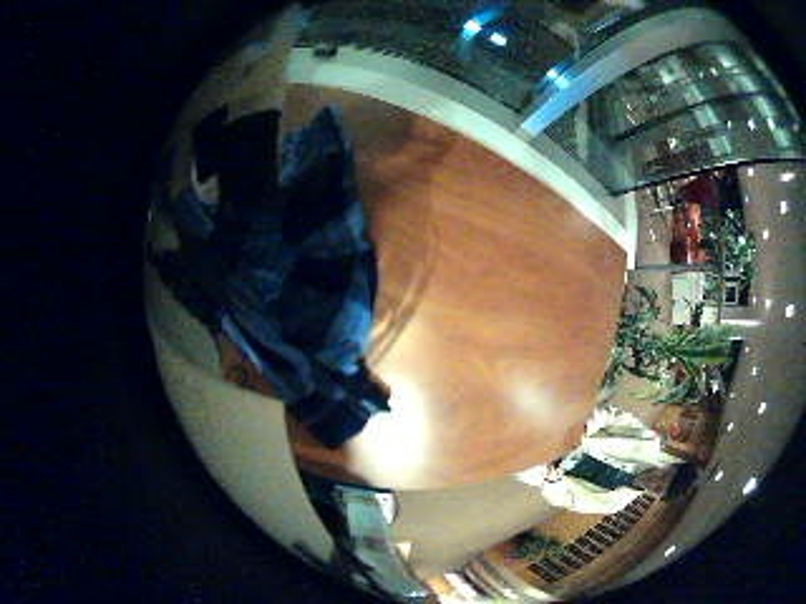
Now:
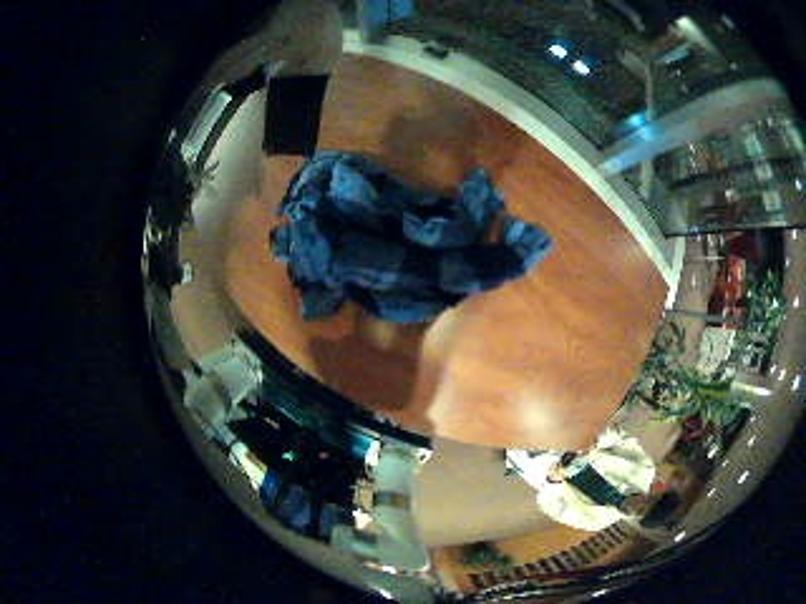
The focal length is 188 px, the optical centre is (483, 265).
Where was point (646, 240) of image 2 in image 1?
[590, 203]
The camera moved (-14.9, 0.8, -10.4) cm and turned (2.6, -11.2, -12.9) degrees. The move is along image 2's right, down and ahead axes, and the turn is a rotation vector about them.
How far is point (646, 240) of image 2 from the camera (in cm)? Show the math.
Same point in image 1: (590, 203)
Lens distortion: too large to triangulate
Estimated depth ≈ 79.9 cm
